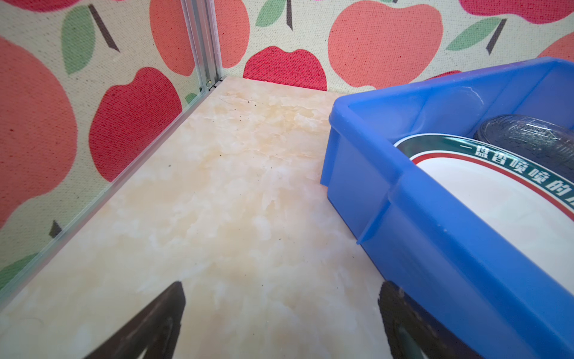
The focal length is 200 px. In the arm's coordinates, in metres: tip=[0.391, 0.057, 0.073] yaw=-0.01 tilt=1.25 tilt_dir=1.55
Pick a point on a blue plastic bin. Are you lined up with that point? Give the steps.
Blue plastic bin: at (459, 296)
Spot straight below the gripper: (278, 324)
Gap right in the image ≈ 0.089 m
Gap up in the image ≈ 0.000 m
Image right, in the arm's axes = (cos(yaw), sin(yaw)) = (cos(-0.01), sin(-0.01)) = (1.000, -0.010)
Image up, in the arm's axes = (-sin(yaw), cos(yaw)) = (0.010, 1.000)
Move = gap right * image right + gap up * image up = 0.089 * (1.000, -0.010) + 0.000 * (0.010, 1.000) = (0.089, -0.001) m
New position = tip + move = (0.391, 0.057) + (0.089, -0.001) = (0.480, 0.056) m
Distance to move = sqrt(0.089^2 + (-0.001)^2) = 0.089 m
Lined up (within 0.02 m)? 0.089 >= 0.02, so no
